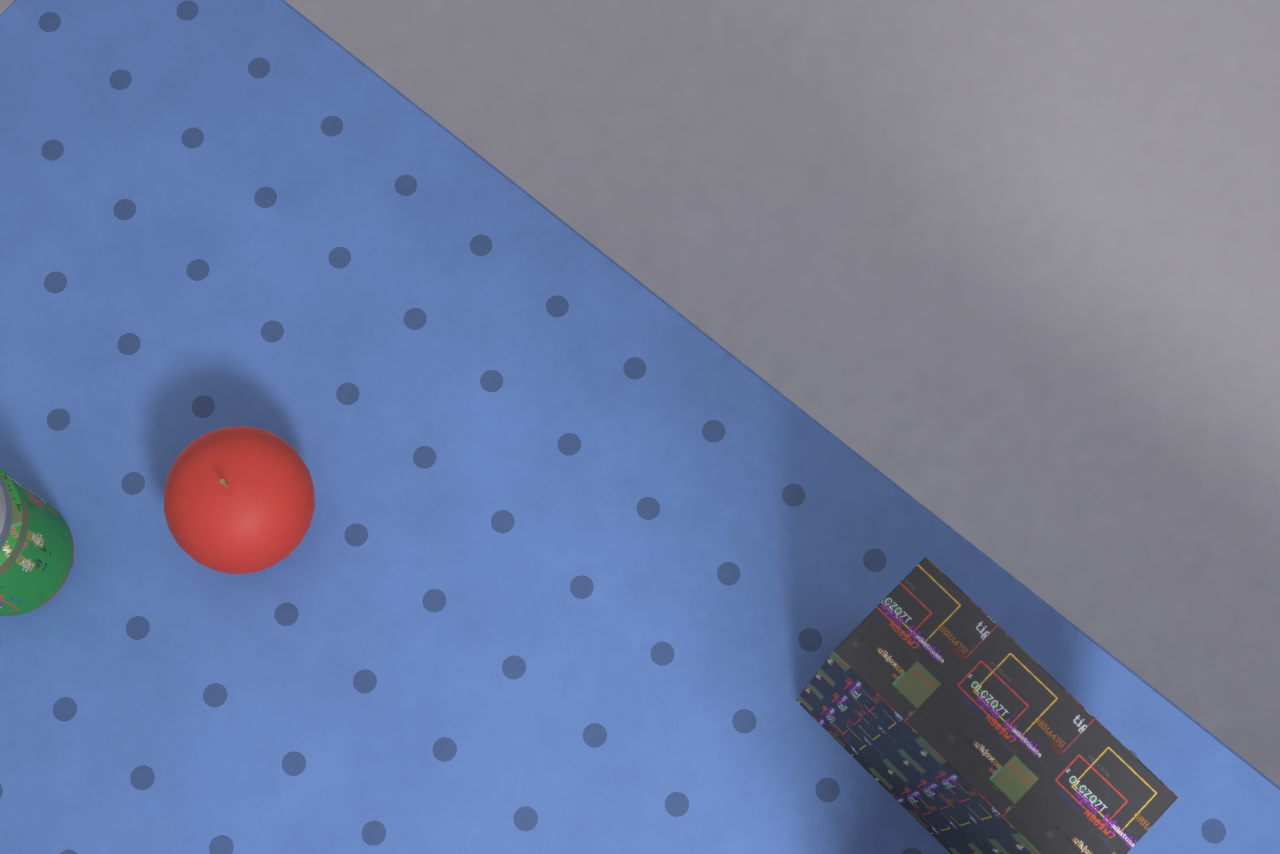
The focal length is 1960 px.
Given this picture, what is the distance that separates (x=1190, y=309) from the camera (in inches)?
74.31

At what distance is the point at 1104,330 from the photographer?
188.2 cm

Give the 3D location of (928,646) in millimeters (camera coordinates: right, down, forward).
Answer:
(132, 100, 892)

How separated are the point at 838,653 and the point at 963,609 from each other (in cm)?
6.1

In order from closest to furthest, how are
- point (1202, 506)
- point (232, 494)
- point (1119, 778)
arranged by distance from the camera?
1. point (1119, 778)
2. point (232, 494)
3. point (1202, 506)

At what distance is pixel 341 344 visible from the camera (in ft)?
3.746

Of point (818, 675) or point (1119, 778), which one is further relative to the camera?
point (818, 675)

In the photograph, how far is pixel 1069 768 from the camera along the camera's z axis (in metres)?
0.879

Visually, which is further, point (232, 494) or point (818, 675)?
point (232, 494)

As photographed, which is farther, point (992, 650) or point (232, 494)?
point (232, 494)

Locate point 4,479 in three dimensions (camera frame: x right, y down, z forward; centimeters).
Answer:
(-33.0, 2.7, 101.4)

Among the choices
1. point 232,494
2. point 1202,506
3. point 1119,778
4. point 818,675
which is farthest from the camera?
point 1202,506

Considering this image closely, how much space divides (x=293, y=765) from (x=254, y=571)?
0.110 meters

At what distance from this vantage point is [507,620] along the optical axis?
1103 millimetres

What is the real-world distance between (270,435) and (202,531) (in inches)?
2.60

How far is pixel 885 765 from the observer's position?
1.018 metres

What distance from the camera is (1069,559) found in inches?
71.94

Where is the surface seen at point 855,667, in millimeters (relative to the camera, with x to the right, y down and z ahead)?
(98, 109, 890)

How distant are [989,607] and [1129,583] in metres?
0.763

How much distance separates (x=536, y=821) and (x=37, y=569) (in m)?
0.303

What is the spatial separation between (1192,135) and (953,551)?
96.6 cm

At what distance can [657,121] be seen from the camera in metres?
1.933

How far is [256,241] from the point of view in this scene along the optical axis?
3.796ft
